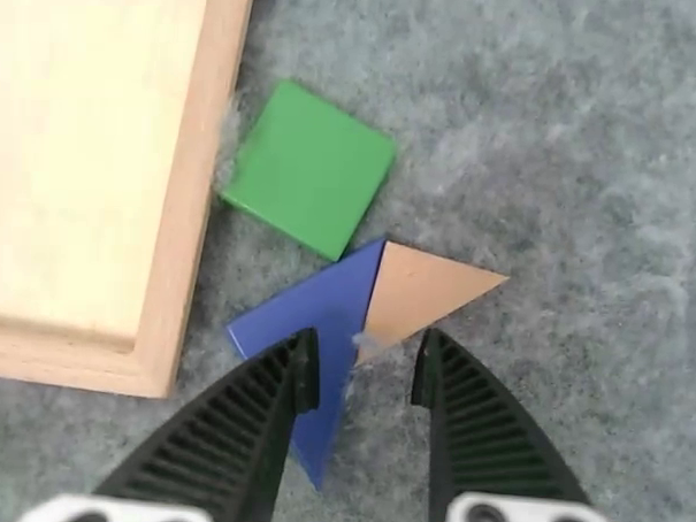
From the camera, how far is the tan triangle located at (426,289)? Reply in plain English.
Roughly 13.8 centimeters from the viewpoint.

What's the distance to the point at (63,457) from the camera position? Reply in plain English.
Somewhere near 13.2 centimeters.

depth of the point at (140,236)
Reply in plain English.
Estimated at 13.5 centimeters.

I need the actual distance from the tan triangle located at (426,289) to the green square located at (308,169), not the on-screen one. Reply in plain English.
~4.5 centimeters

